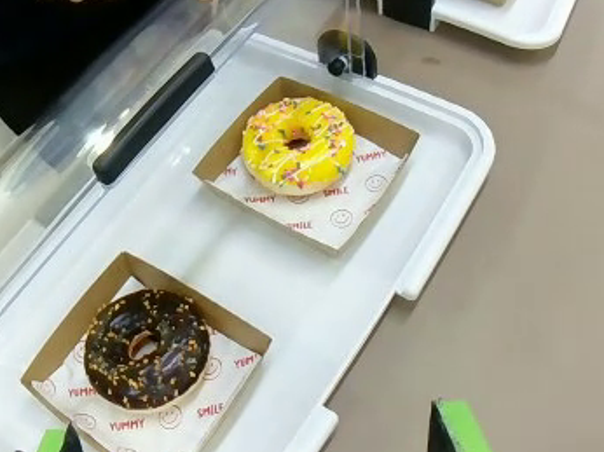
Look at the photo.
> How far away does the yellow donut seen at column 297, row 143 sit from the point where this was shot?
53 centimeters
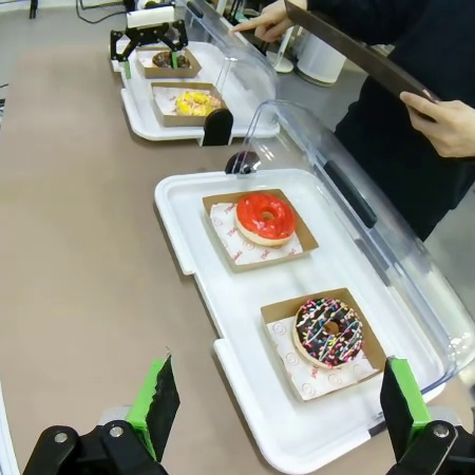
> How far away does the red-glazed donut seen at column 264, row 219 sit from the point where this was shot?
57 centimeters
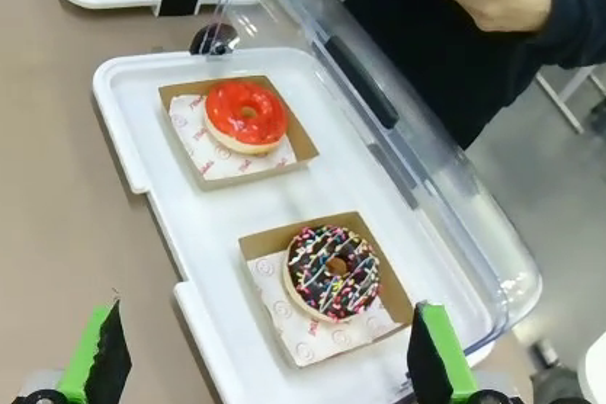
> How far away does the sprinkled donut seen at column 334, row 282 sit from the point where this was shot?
46 centimeters
